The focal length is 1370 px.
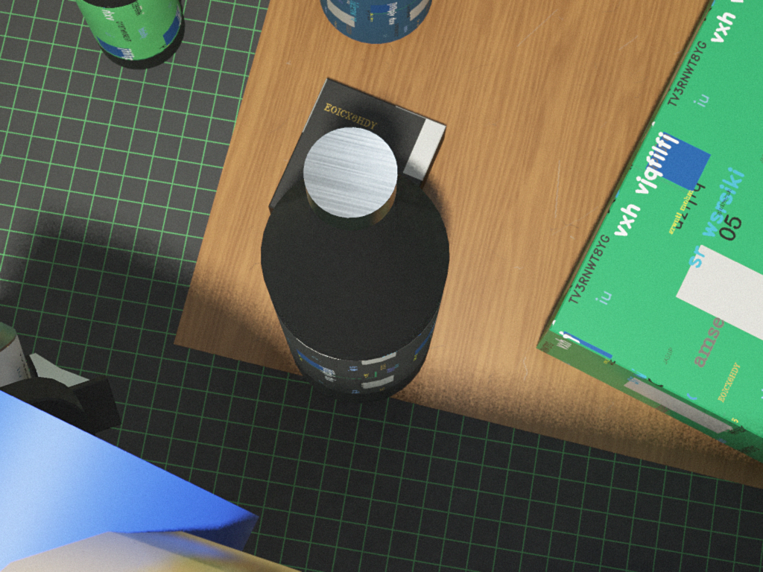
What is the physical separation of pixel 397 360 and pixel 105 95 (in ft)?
0.86

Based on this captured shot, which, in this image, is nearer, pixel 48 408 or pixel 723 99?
pixel 48 408

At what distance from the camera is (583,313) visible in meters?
0.68

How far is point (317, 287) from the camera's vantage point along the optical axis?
0.52m

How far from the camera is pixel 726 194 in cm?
69.0

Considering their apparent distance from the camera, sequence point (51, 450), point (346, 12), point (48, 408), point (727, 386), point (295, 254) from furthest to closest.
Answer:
point (346, 12) → point (727, 386) → point (295, 254) → point (48, 408) → point (51, 450)

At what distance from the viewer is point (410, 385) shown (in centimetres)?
72.8

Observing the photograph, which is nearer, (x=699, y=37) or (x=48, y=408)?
(x=48, y=408)

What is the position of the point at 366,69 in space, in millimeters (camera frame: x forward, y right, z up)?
(764, -8, 120)

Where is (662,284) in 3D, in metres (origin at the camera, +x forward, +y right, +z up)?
(0.681, 0.139, 0.001)

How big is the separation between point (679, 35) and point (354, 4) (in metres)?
0.19

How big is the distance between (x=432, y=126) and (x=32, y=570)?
0.48 m

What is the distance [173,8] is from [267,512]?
271 mm

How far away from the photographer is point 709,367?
26.47 inches

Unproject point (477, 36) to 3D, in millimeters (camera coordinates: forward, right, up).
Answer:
(768, 54, 139)

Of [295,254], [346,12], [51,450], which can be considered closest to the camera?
[51,450]

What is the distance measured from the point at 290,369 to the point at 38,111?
0.20 metres

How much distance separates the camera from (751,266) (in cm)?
68.3

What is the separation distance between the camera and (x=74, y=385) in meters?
0.48

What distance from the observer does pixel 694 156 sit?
27.33 inches

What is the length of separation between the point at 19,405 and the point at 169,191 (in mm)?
470

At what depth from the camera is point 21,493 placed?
0.28m
